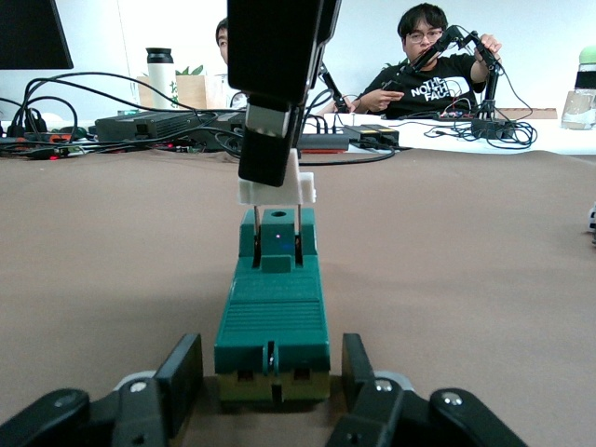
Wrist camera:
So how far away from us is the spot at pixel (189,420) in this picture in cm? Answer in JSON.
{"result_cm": 13.6}
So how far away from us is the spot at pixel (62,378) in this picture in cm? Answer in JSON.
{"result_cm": 15.5}
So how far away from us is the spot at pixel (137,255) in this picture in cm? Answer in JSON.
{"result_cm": 26.6}
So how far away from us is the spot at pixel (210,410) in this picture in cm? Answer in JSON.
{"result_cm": 14.0}
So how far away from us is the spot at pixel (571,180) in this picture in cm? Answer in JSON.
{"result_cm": 45.4}
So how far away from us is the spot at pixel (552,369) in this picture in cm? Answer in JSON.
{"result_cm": 15.7}
